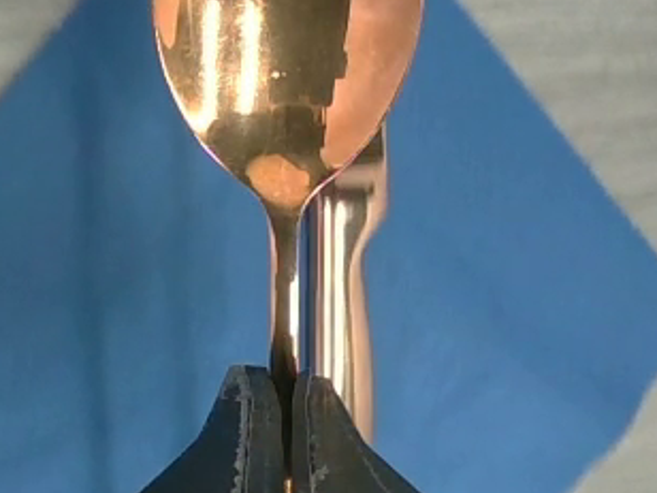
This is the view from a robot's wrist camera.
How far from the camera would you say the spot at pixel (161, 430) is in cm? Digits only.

19.2

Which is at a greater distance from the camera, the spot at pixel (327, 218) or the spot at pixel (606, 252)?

spot at pixel (606, 252)

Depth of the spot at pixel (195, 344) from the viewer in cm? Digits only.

19.2

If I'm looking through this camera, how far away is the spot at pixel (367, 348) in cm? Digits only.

21.1

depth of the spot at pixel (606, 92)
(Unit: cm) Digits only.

23.0

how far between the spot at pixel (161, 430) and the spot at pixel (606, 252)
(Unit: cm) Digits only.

13.6

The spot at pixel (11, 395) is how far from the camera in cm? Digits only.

17.5

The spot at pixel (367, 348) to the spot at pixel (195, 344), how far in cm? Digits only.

4.5

